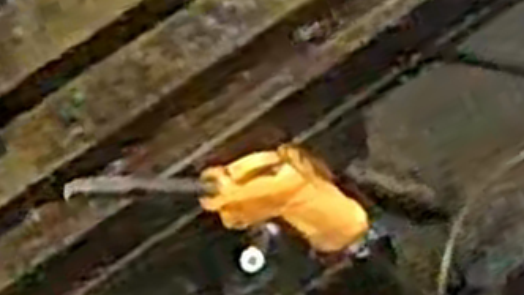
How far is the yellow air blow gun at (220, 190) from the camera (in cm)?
54.7
